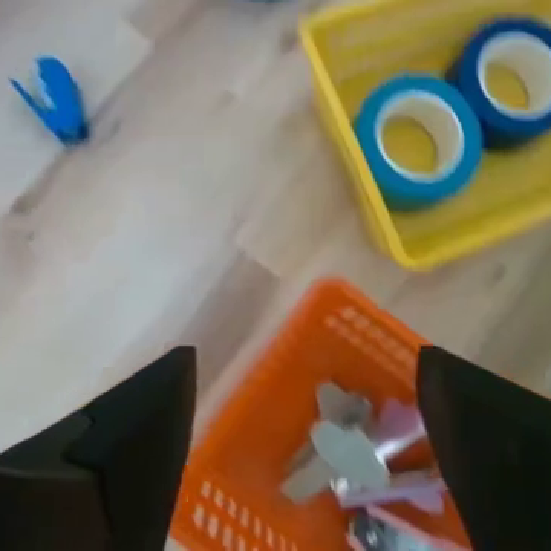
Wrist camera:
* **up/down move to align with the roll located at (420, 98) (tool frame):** Up: 0.057 meters
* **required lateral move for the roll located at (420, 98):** Right
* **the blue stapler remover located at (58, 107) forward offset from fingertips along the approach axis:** 0.147 meters
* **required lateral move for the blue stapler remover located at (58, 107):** Left
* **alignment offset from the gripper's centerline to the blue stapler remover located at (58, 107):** Left: 0.107 meters; up: 0.053 meters
